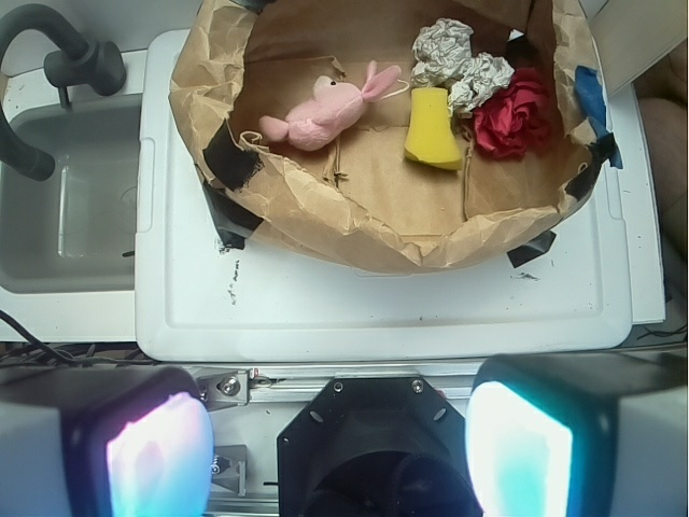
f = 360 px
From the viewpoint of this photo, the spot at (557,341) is 11.0 inches away.
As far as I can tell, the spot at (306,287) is 11.4 inches from the camera.
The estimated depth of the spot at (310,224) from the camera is 7.0 inches.
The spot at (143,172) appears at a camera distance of 11.9 inches.
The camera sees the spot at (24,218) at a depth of 13.2 inches.
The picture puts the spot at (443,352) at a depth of 11.1 inches.
